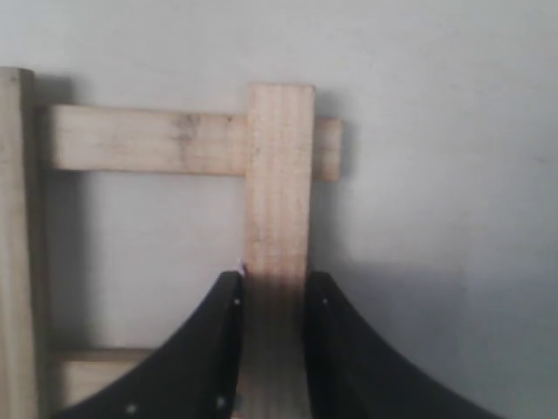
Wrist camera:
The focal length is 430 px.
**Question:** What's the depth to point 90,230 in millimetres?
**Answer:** 128 millimetres

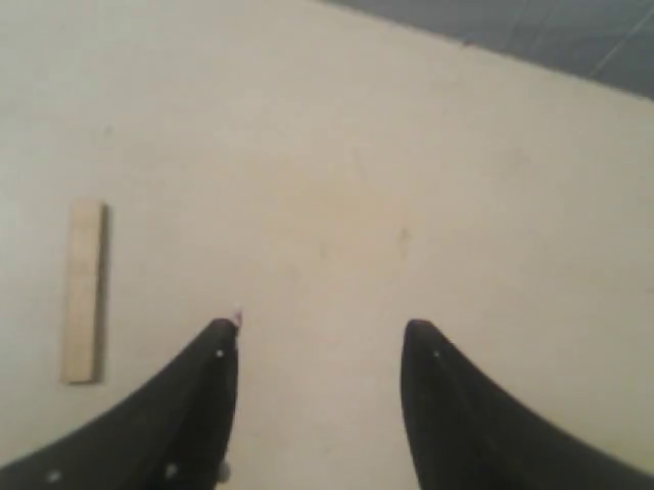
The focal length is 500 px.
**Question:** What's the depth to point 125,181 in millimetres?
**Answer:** 325 millimetres

